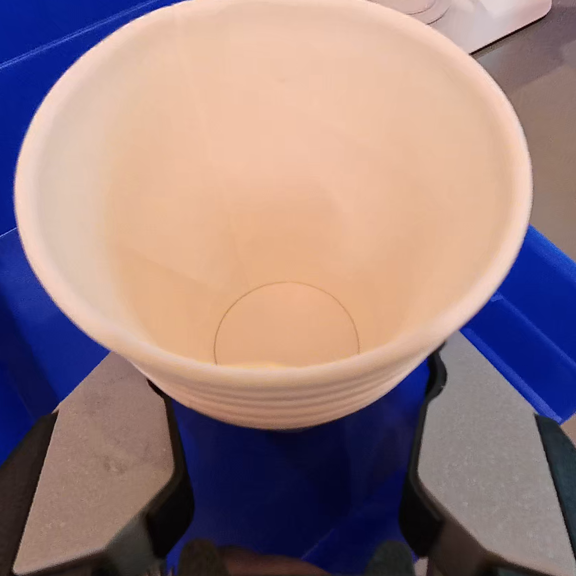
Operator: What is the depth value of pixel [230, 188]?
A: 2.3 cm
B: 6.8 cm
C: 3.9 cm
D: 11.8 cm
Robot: D
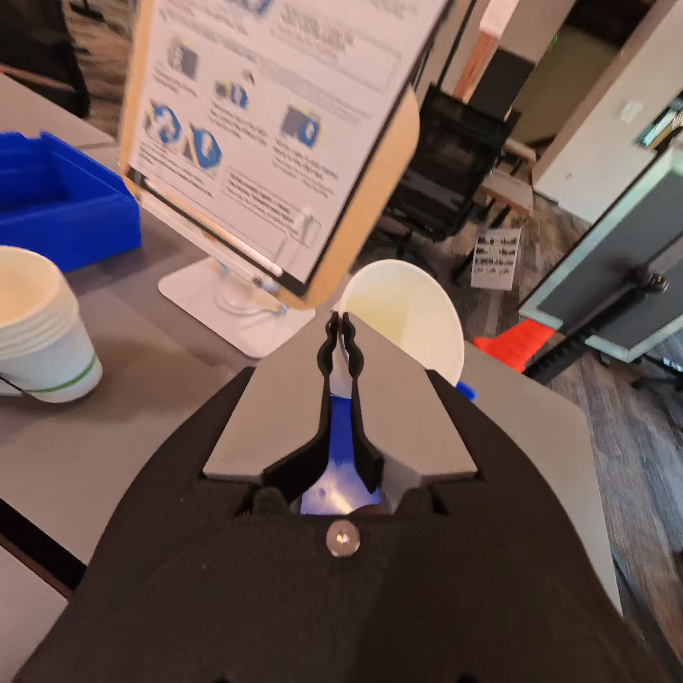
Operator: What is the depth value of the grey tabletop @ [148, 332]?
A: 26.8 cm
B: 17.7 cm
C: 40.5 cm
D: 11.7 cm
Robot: C
